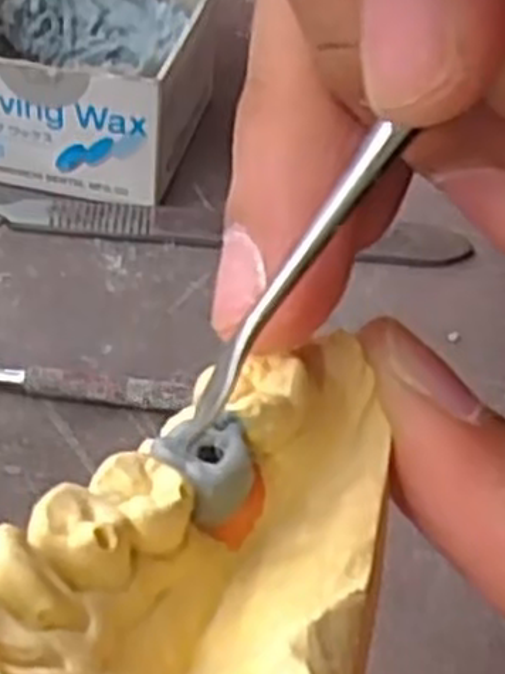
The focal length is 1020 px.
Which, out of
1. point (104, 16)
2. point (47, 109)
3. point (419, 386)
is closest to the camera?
point (419, 386)

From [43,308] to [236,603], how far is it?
134mm

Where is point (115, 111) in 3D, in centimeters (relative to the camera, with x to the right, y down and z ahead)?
(-3.0, -4.9, 21.8)

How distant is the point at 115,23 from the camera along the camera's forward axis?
0.255 m

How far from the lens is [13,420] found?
0.188m

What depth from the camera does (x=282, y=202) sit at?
92mm

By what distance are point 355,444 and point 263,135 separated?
3.1 cm

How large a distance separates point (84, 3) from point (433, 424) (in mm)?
192

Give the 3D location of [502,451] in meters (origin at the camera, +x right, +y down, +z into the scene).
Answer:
(0.022, 0.010, 0.098)

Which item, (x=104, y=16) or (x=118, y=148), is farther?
(x=104, y=16)

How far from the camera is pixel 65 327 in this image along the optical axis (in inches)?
8.16

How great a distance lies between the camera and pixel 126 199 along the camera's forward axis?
23.4cm

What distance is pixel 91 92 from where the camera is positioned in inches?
8.47

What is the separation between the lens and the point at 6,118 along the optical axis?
0.223 m

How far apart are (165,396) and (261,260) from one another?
0.103 metres

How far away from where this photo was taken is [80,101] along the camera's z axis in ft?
0.712

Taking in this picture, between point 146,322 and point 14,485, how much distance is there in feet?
0.158

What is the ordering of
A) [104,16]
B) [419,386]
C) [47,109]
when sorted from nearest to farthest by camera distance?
[419,386] < [47,109] < [104,16]

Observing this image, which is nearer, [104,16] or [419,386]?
[419,386]

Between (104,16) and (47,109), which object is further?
(104,16)

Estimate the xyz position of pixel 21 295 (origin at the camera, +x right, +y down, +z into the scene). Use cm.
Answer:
(-4.9, -0.9, 21.2)

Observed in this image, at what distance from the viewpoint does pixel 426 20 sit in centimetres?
7.3
